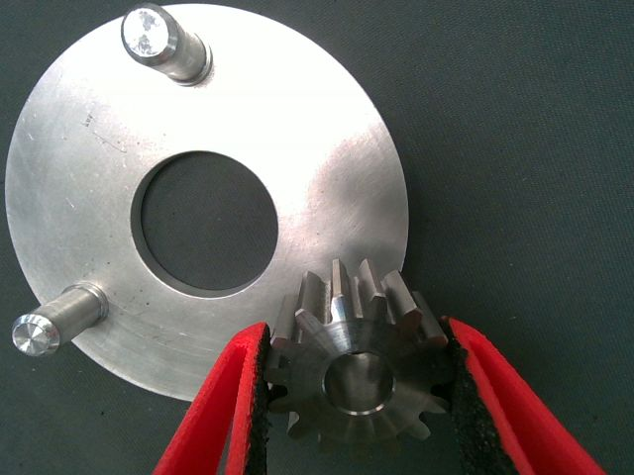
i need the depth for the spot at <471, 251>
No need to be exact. approximately 134 millimetres
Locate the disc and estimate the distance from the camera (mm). <327, 158>, 121 millimetres
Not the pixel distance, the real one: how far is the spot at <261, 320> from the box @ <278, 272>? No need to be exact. not in view
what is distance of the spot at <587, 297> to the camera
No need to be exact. approximately 138 millimetres
